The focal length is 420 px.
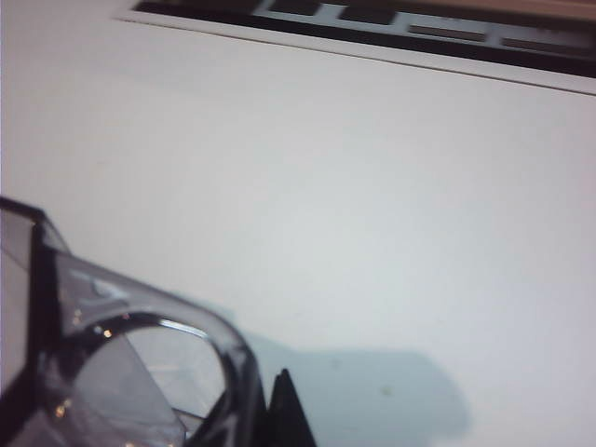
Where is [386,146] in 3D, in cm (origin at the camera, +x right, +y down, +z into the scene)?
(4.7, -4.3, 23.8)

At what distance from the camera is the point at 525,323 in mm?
172

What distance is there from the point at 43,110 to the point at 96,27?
10.7 centimetres

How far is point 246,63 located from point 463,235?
0.197m

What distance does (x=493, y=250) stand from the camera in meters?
0.193

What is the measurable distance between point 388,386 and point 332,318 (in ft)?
0.117

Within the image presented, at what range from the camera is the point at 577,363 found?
0.161 m

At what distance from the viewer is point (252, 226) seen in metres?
0.219

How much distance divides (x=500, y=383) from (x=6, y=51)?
0.444 meters

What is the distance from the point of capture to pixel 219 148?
0.257 metres

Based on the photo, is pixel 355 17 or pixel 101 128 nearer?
pixel 101 128

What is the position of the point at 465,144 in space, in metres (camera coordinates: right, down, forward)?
(0.088, -0.042, 0.231)

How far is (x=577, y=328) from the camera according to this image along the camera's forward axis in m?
0.168

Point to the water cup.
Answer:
(122, 373)

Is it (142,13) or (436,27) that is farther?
(142,13)

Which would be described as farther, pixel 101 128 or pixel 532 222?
pixel 101 128

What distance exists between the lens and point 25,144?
28.6cm

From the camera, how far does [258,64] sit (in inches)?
11.87
